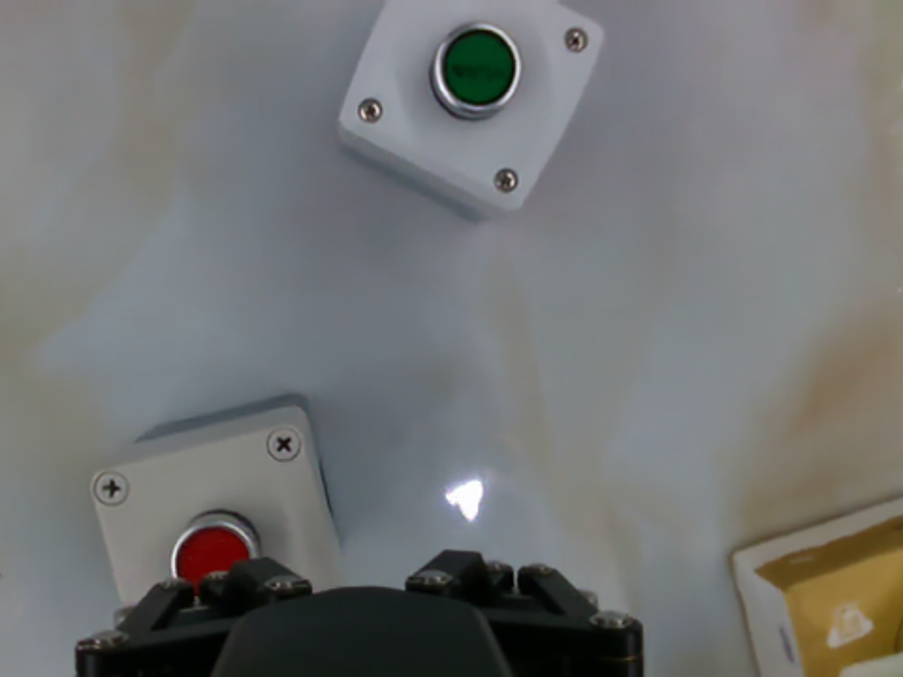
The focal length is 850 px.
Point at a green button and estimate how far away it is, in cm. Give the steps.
Pixel: (480, 57)
Edges: (443, 66), (516, 66)
Size in pixels = 516 − 443 = 73 px
True size ≈ 2.4 cm
Depth = focal length × true size / size in pixels = 850 × 2.4 / 73 = 27.9 cm
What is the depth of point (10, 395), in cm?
37.1
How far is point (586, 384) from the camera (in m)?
0.379
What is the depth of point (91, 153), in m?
0.363
